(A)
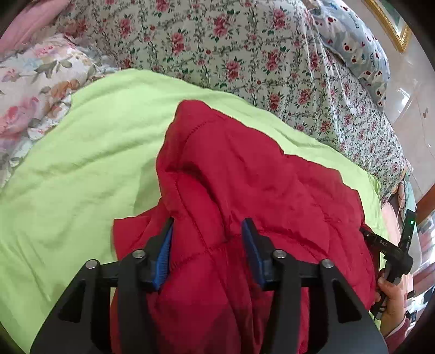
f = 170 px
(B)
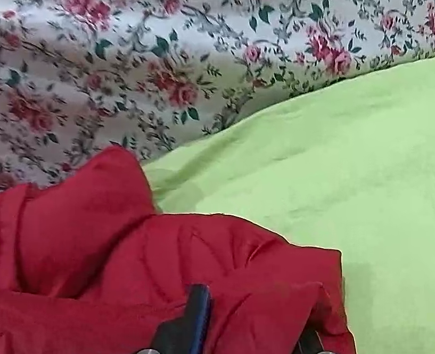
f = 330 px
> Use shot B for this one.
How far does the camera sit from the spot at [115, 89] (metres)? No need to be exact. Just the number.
0.28
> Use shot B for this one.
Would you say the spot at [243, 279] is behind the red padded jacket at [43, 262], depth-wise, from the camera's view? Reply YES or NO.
NO
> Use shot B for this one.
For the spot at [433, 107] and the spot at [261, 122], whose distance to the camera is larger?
spot at [261, 122]
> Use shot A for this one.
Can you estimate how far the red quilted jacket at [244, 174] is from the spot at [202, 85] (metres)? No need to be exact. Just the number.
0.33
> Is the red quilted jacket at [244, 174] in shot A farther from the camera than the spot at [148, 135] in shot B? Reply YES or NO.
NO
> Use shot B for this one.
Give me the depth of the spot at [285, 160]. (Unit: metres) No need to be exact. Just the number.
0.26
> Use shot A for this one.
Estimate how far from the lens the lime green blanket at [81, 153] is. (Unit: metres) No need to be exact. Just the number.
0.20
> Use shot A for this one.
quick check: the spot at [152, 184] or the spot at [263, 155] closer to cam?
spot at [263, 155]
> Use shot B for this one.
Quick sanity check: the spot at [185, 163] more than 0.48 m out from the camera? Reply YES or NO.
NO
